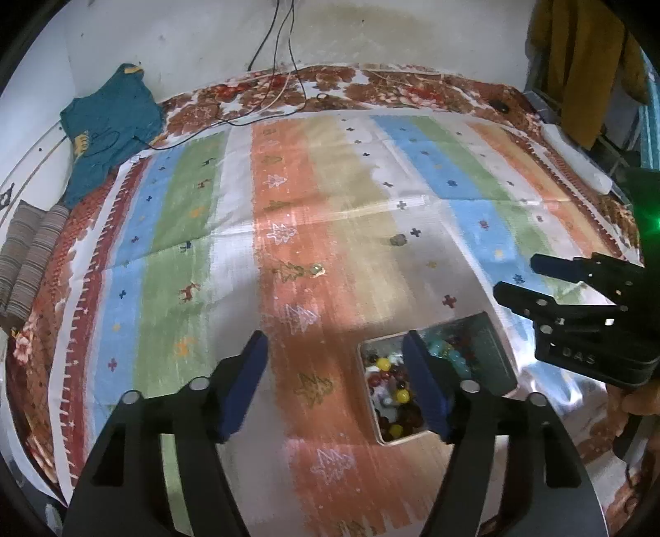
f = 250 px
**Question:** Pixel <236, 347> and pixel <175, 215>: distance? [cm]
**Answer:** Roughly 27.5cm in a straight line.

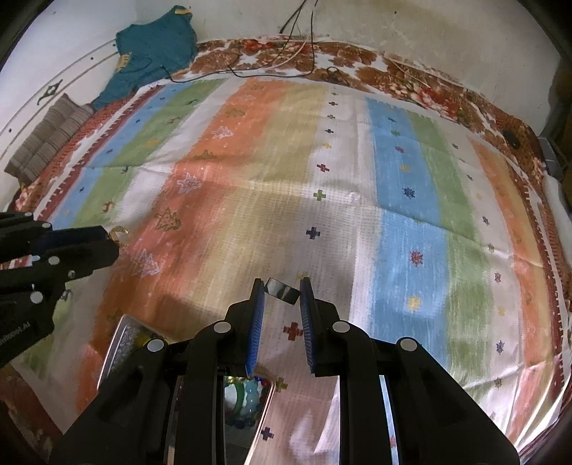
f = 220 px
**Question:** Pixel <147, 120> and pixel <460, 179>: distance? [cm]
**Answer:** Roughly 70.9cm in a straight line.

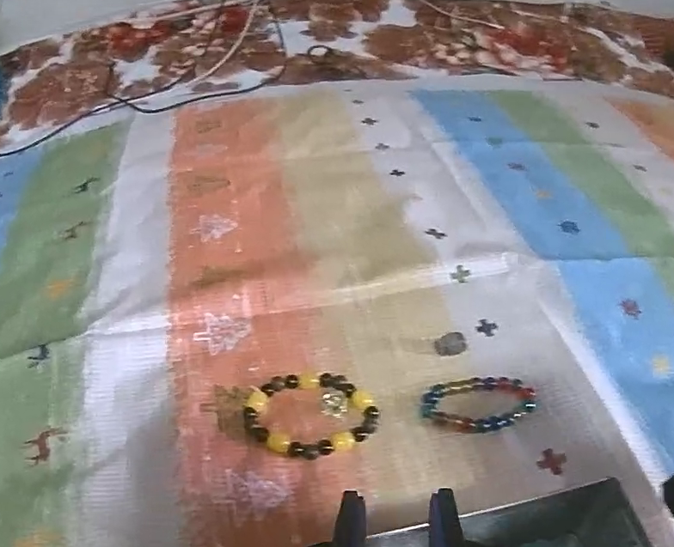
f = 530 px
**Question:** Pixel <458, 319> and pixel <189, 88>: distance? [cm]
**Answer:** Roughly 53.7cm in a straight line.

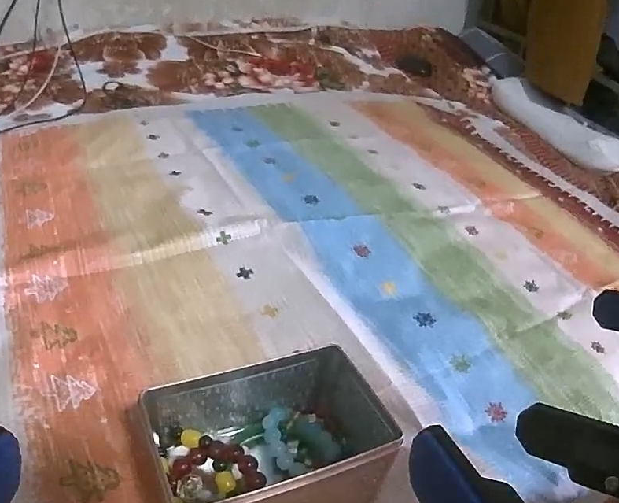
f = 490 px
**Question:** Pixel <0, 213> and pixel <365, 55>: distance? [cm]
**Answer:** Roughly 95.2cm in a straight line.

